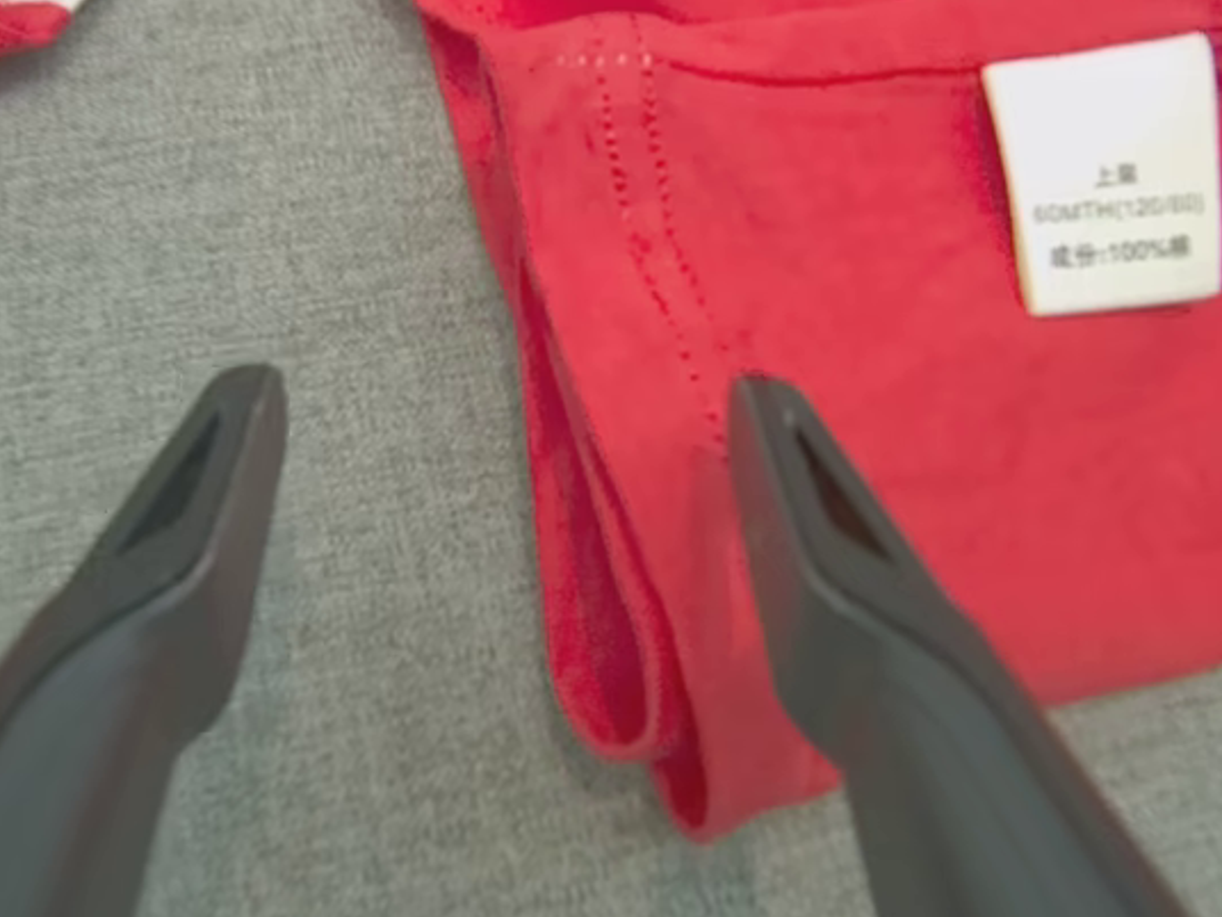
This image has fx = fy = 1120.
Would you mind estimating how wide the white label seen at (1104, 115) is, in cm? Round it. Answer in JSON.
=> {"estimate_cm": 3}
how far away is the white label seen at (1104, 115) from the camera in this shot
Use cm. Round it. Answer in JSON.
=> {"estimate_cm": 14}
